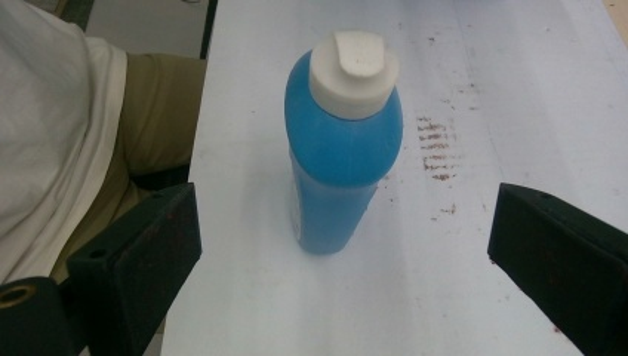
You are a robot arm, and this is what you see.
the cap grip opening (cm): 3.1
